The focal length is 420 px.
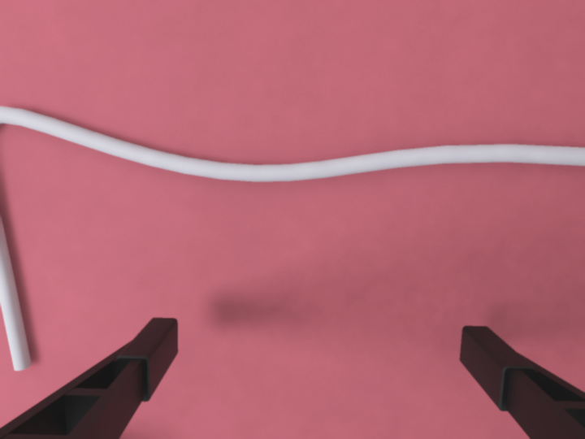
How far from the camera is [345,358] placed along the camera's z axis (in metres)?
0.166

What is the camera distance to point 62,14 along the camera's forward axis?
5.90 inches

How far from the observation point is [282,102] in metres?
0.150

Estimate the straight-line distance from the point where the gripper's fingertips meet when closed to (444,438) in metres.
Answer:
0.073

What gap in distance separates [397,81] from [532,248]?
0.256 feet

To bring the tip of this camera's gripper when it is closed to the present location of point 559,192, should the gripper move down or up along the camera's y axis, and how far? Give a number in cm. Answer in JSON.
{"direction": "up", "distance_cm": 5.2}

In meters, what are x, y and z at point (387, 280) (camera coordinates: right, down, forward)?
(0.036, 0.023, 0.159)

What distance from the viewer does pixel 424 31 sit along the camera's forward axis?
143 millimetres

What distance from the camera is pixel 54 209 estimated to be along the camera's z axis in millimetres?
163

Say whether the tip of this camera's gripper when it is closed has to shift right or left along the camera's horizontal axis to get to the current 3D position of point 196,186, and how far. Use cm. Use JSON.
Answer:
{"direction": "left", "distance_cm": 4.6}

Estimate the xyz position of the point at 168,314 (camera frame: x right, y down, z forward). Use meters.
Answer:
(-0.050, 0.038, 0.167)

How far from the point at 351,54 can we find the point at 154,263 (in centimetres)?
10.7

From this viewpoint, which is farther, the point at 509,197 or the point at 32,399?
the point at 32,399

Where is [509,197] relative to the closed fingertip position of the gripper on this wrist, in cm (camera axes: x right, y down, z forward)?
(6.9, -5.0, 0.4)

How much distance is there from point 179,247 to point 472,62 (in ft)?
0.410

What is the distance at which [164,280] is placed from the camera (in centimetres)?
16.5

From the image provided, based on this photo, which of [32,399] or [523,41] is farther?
[32,399]

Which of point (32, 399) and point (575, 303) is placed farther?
point (32, 399)

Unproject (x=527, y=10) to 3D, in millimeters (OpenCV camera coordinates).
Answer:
(78, -69, 139)

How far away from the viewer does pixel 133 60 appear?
0.495 feet

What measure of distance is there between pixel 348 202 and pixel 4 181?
13.3 cm

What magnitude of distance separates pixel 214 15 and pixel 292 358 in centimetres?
13.1

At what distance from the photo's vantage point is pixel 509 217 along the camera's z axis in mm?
152

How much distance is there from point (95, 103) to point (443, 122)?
4.97 inches

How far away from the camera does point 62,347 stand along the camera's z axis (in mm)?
173
